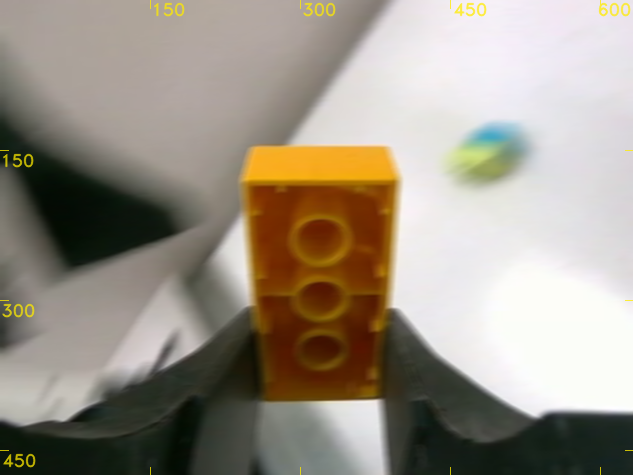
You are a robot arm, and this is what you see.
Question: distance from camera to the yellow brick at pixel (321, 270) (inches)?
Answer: 4.5 inches

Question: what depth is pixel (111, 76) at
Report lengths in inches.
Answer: 25.9 inches

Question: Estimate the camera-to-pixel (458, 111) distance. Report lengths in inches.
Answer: 20.7 inches

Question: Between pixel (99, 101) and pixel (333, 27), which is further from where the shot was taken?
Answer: pixel (333, 27)

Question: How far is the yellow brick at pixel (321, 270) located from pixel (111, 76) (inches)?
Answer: 24.9 inches

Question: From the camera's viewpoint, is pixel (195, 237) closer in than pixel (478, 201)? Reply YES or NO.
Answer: NO

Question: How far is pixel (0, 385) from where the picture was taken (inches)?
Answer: 28.8 inches

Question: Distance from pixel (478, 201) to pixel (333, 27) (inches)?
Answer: 17.0 inches

